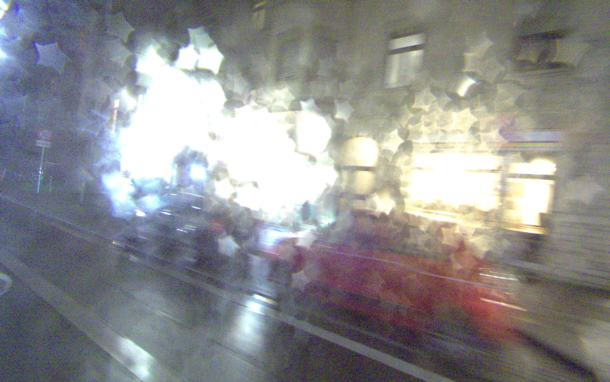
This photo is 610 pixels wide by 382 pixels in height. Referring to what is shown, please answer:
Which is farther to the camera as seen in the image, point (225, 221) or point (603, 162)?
point (603, 162)

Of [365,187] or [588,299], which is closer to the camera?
[588,299]

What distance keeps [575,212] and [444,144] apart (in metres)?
3.52

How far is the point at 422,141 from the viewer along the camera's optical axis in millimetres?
9817

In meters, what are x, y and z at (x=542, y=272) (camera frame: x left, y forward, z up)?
(-5.87, 7.81, -1.73)

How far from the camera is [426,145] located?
9.71m

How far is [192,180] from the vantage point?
17815 mm

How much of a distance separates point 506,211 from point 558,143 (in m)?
2.20

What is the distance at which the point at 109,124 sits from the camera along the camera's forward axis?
83.0 ft

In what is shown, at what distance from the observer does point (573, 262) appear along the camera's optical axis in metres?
7.46

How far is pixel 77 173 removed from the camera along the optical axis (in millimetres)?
25189

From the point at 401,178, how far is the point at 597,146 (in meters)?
4.72

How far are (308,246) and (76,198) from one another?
1417cm

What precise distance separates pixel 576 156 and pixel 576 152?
0.32ft

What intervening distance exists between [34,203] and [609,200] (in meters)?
19.8

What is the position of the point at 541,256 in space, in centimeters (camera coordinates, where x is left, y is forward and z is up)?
(-589, 786, -137)

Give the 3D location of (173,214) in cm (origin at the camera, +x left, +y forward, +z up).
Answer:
(296, 697, -33)

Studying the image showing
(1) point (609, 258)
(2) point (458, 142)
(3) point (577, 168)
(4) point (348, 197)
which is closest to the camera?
(1) point (609, 258)

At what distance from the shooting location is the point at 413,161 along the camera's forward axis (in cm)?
996

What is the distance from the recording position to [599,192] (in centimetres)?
730

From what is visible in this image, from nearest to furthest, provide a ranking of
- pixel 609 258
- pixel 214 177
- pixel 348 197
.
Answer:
pixel 609 258
pixel 348 197
pixel 214 177

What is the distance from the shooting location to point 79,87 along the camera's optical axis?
2861cm

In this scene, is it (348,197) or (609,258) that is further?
(348,197)
